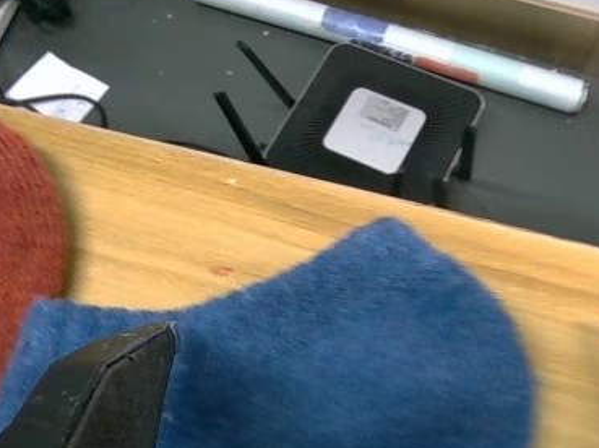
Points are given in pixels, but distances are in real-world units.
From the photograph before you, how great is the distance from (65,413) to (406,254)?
0.07 meters

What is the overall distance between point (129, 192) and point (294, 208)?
35 millimetres

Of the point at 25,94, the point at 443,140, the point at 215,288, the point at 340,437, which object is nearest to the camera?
the point at 340,437

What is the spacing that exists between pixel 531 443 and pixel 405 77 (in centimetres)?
79.1

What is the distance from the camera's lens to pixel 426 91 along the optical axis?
83.7 cm

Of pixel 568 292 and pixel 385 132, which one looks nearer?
pixel 568 292

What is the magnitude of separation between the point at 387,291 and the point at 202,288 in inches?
1.43

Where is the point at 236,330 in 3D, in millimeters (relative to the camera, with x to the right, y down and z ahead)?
(-11, 19, 113)

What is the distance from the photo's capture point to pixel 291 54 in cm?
92.9

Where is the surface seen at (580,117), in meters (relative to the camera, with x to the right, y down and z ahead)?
(0.374, -0.141, 0.835)

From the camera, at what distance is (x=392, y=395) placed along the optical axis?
0.338 feet

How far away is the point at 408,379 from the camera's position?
104 mm

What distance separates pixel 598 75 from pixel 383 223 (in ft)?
2.81

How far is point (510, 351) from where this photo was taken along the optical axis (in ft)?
0.35

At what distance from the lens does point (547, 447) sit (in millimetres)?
100

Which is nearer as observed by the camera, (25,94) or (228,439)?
(228,439)

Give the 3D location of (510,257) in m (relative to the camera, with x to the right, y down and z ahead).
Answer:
(0.040, 0.006, 0.118)

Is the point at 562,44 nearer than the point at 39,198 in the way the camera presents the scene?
No

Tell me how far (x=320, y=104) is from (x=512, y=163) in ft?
0.85

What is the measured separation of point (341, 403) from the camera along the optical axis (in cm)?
10.3

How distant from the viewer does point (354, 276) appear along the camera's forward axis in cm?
11.6

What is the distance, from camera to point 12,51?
0.98 m

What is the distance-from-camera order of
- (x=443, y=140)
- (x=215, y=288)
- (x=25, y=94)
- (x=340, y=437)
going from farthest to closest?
1. (x=25, y=94)
2. (x=443, y=140)
3. (x=215, y=288)
4. (x=340, y=437)
